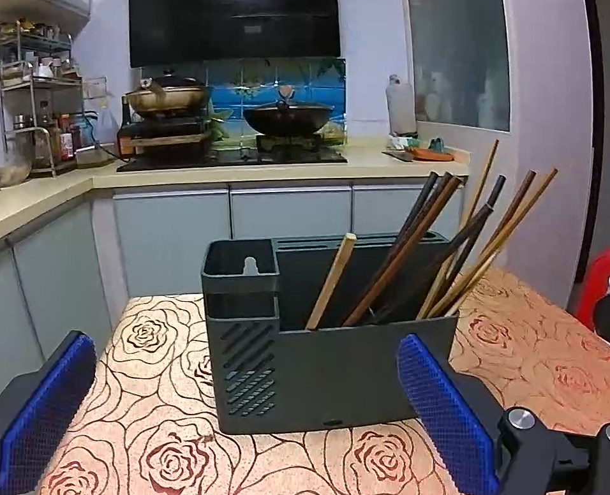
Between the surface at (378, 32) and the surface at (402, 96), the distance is 0.31 m.
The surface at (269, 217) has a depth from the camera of 1.17 m.
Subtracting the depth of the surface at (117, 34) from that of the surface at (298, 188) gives -0.24 m.
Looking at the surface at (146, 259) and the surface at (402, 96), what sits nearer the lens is the surface at (146, 259).
